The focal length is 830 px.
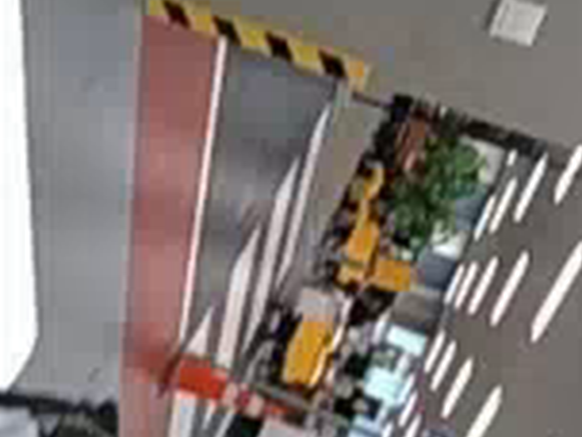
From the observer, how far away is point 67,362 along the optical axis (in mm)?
3400

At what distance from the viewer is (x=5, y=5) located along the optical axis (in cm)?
59.3

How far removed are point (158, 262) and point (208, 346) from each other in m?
2.151

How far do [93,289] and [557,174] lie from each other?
7.112 metres

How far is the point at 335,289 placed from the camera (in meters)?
10.182

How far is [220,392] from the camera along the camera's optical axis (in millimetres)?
5232

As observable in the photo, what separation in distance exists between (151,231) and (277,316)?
5345 mm

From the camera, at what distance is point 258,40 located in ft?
8.739

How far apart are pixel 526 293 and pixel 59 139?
677.0cm

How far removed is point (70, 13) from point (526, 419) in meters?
5.804

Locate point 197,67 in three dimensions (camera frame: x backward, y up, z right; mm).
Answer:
(-3626, 673, -421)

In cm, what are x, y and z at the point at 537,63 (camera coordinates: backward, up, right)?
(-242.5, 44.5, 69.5)

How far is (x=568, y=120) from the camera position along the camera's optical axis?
98.66 inches

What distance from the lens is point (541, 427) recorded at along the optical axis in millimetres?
6645

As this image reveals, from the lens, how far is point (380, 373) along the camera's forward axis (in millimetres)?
10687

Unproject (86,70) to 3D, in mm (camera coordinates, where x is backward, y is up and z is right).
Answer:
(-2541, 466, -648)

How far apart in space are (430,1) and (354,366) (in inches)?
343.95

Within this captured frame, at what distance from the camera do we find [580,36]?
2345mm
